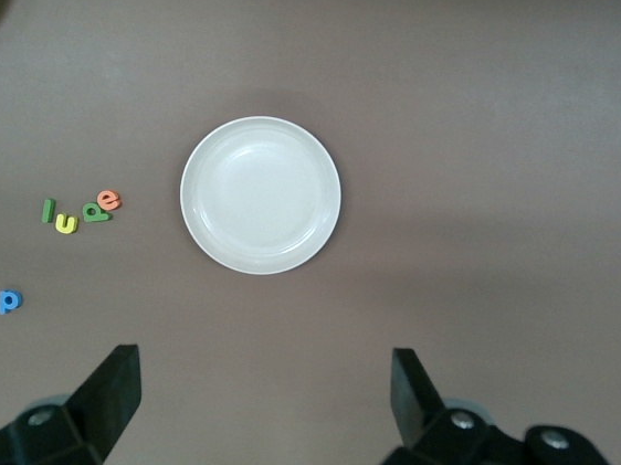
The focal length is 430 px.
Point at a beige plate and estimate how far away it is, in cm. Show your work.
Position in the image: (262, 196)
Edges: (203, 138), (317, 252)
Size in the image = √((317 − 203)² + (252 − 138)²) = 161 px
Actual size ≈ 20.1 cm
Distance from the camera = focal length × actual size ÷ size in the image = 430 × 20.1 ÷ 161 = 53.7 cm
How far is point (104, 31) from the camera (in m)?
0.519
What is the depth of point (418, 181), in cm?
55.4
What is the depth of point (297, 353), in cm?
59.1
